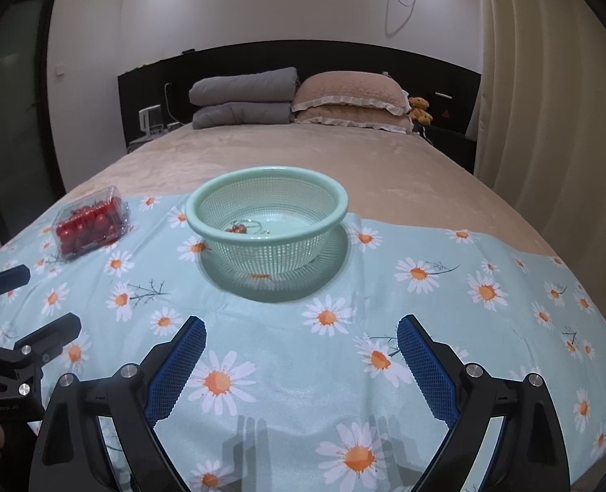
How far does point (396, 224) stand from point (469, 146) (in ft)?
4.791

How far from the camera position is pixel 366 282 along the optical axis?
0.292 m

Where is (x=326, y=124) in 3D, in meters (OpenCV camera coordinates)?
(0.133, -0.674, 1.286)

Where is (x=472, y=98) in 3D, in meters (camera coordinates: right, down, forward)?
(1.276, -1.111, 1.325)

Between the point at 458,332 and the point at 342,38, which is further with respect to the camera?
the point at 342,38

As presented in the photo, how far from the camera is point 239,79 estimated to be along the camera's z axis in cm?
116.8

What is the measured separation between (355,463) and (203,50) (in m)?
2.166

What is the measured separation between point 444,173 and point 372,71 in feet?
3.911

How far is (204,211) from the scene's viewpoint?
1.084 feet

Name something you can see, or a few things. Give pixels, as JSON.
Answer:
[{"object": "mint green mesh basket", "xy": [266, 182]}]

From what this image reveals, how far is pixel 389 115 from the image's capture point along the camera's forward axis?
120.0 cm

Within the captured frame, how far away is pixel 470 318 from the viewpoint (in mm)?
236

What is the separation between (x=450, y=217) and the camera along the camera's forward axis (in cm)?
43.0

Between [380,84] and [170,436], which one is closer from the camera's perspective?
[170,436]

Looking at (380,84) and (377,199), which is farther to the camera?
(380,84)

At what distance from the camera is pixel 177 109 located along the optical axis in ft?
5.268

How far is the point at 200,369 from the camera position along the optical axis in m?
0.193

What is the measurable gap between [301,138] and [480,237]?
0.752 metres
